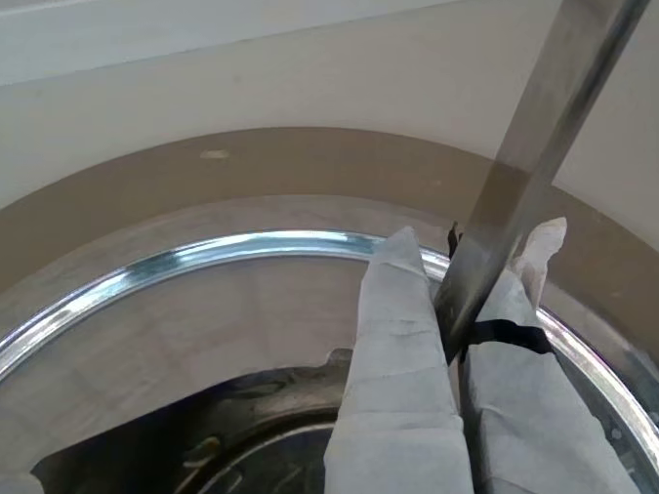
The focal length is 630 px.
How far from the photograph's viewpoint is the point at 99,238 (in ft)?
0.671

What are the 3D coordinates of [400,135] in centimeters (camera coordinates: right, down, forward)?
(2.6, -3.9, 22.2)

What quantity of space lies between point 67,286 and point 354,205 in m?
0.089

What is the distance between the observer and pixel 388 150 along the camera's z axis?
21.6 cm

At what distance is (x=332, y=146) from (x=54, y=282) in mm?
97

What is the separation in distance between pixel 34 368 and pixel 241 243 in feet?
0.227

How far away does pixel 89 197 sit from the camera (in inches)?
8.54

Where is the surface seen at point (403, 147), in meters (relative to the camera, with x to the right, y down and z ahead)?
(0.026, -0.034, 0.216)

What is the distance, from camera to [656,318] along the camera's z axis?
185 mm

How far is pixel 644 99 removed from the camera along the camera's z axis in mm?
224

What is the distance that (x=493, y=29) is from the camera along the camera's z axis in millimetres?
243

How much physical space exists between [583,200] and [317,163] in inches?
3.57

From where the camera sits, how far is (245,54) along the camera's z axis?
24.7 cm

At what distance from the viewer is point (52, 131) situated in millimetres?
235

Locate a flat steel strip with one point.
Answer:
[544,124]
